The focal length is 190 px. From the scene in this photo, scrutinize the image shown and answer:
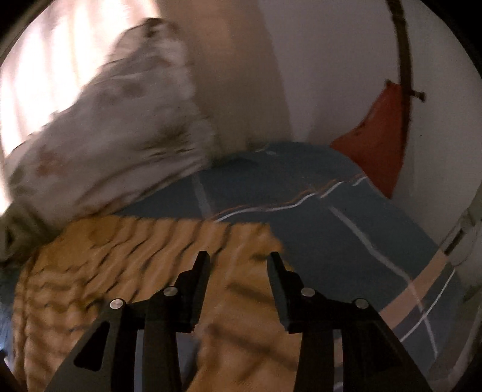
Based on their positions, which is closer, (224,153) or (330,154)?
(330,154)

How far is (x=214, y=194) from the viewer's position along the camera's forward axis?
288 millimetres

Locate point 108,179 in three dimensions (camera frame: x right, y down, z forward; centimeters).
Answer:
(-23.7, -4.8, 27.9)

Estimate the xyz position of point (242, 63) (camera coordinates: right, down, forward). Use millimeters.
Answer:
(8, -273, 280)

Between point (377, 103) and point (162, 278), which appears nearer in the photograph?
point (162, 278)

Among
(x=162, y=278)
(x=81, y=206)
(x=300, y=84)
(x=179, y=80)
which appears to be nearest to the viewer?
(x=162, y=278)

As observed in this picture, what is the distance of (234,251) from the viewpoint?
0.640 ft

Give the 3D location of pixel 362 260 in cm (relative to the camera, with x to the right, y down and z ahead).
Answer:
(14.4, 6.4, 17.5)

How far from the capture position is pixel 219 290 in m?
0.168

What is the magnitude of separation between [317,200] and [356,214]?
0.211 ft

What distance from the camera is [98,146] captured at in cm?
22.9

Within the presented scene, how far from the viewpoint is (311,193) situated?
0.829 feet

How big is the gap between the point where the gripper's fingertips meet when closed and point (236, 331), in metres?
0.075

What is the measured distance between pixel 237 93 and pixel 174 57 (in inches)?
5.85

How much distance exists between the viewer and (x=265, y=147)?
376mm

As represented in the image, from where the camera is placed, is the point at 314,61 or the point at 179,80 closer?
the point at 179,80

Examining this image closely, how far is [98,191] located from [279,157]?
35.5 centimetres

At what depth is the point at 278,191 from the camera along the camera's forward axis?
26.7cm

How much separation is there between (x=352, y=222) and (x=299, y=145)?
202 millimetres

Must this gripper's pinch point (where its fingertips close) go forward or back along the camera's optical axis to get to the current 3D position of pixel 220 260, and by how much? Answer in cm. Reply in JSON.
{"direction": "forward", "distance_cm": 6.2}

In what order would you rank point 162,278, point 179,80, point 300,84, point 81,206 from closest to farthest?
point 162,278, point 179,80, point 81,206, point 300,84

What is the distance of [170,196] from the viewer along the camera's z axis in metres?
0.317

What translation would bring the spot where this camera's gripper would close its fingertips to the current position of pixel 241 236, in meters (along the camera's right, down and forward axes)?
(0.003, -0.003, 0.078)

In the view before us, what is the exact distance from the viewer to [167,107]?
252 mm

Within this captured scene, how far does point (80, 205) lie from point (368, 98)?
763mm

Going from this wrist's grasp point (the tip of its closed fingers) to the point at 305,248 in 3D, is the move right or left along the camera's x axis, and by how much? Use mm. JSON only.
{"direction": "right", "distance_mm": 75}

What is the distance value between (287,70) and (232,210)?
1.078 ft
